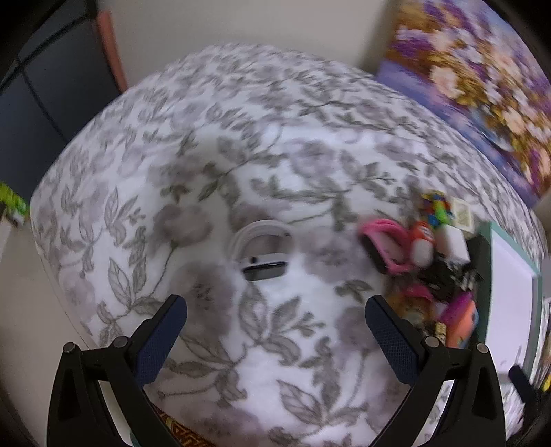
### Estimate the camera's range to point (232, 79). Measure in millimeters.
313 millimeters

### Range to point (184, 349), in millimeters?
154 millimeters

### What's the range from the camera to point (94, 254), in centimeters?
18.0 centimeters

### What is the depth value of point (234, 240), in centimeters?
19.3 centimeters

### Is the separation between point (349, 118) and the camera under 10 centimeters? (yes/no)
no

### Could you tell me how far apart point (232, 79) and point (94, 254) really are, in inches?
14.6 inches

